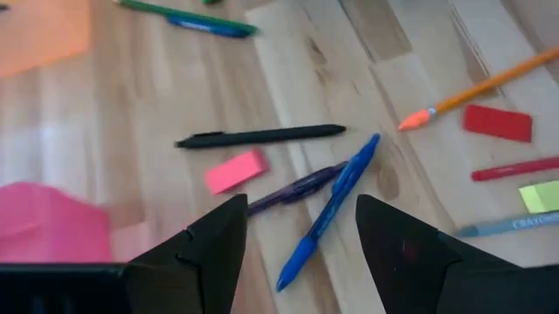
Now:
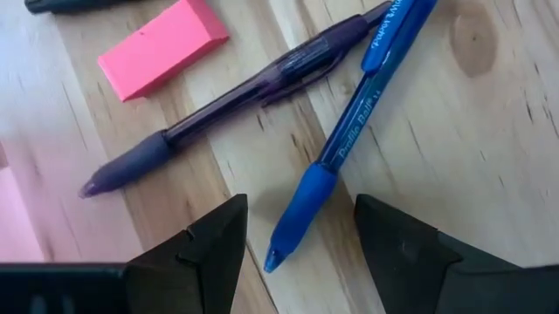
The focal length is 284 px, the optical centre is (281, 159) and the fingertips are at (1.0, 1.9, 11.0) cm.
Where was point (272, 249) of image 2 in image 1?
[281, 280]
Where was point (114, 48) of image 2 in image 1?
[214, 170]
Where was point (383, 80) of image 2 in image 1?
[340, 199]
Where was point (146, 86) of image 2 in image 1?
[225, 189]
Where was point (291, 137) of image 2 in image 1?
[295, 221]
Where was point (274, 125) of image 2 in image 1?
[288, 214]
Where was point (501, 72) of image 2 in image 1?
[401, 199]
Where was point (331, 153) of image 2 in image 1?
[314, 232]
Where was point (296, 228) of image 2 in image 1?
[294, 269]
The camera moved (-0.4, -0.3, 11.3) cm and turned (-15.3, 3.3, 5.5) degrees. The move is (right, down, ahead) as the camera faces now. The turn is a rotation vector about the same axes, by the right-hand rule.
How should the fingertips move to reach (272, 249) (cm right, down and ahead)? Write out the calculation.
Match in image 1: (281, 280)
Lens distortion: small
With the camera's turn undone = (281, 280) rotated by (15.3, -3.3, -5.5) degrees = (272, 198)
Shift in y = 198 - 249 = -51 px
Pixels from centre = 198 - 159 = 39 px
Depth = (focal length × move down - pixels from centre × move ahead) / shift = (284 × (-0.3) - 39 × 11.3) / (-51) = (-85.2 - 440.7) / (-51) = -525.9 / (-51) = 10.3 cm
Right of the camera = (x - centre x) × depth / focal length = (272 - 281) × 10.3 / 284 = -0.3 cm
Down from the camera = (y - centre y) × depth / focal length = (249 - 159) × 10.3 / 284 = 3.3 cm
Offset = (right, down, depth) - fingertips = (-0.3, 3.3, 10.3) - (1.0, 1.9, 11.0) = (-1.3, 1.4, -0.7) cm
Between the fingers? maybe
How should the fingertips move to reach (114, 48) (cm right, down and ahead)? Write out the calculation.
Match in image 1: (214, 170)
Lens distortion: small
With the camera's turn undone = (214, 170) rotated by (15.3, -3.3, -5.5) degrees = (192, 100)
Shift in x = 192 - 114 = 78 px
Pixels from centre = 192 - 281 = -89 px
Depth = (focal length × move right - pixels from centre × move ahead) / shift = (284 × (-0.4) - (-89) × 11.3) / 78 = (-113.6 - (-1005.7)) / 78 = 892.1 / 78 = 11.4 cm
Right of the camera = (x - centre x) × depth / focal length = (114 - 281) × 11.4 / 284 = -6.7 cm
Down from the camera = (y - centre y) × depth / focal length = (48 - 159) × 11.4 / 284 = -4.5 cm
Offset = (right, down, depth) - fingertips = (-6.7, -4.5, 11.4) - (1.0, 1.9, 11.0) = (-7.7, -6.4, 0.4) cm
Between the fingers? no
